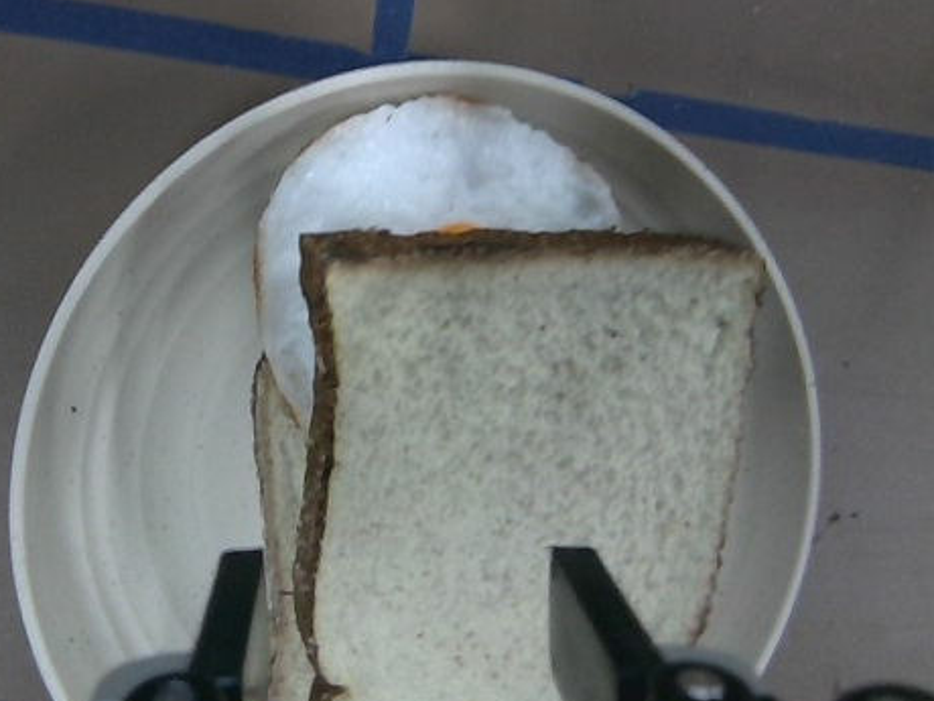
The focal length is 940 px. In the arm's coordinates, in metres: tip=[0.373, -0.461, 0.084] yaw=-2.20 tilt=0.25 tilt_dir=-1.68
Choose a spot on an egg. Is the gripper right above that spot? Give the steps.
Egg: at (447, 163)
Spot straight below the gripper: (353, 536)
Error right in the picture ≈ 0.029 m
Error up in the picture ≈ 0.081 m
Picture right, in the arm's axes = (cos(yaw), sin(yaw)) = (cos(-2.20), sin(-2.20)) = (-0.589, -0.808)
Picture up, in the arm's axes = (-sin(yaw), cos(yaw)) = (0.808, -0.589)
Move = error right * picture right + error up * picture up = 0.029 * (-0.589, -0.808) + 0.081 * (0.808, -0.589) = (0.048, -0.071) m
Target = tip + move = (0.373, -0.461) + (0.048, -0.071) = (0.421, -0.532) m
Length of the move = sqrt(0.048^2 + (-0.071)^2) = 0.086 m
Lined up (within 0.02 m)? 0.086 >= 0.02, so no
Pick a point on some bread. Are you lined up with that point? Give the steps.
Bread: at (528, 393)
Spot straight below the gripper: (353, 536)
Error right in the picture ≈ 0.038 m
Error up in the picture ≈ 0.030 m
Picture right, in the arm's axes = (cos(yaw), sin(yaw)) = (cos(-2.20), sin(-2.20)) = (-0.589, -0.808)
Picture up, in the arm's axes = (-sin(yaw), cos(yaw)) = (0.808, -0.589)
Move = error right * picture right + error up * picture up = 0.038 * (-0.589, -0.808) + 0.030 * (0.808, -0.589) = (0.002, -0.048) m
Target = tip + move = (0.373, -0.461) + (0.002, -0.048) = (0.375, -0.509) m
Length of the move = sqrt(0.002^2 + (-0.048)^2) = 0.048 m
Lined up (within 0.02 m)? 0.048 >= 0.02, so no
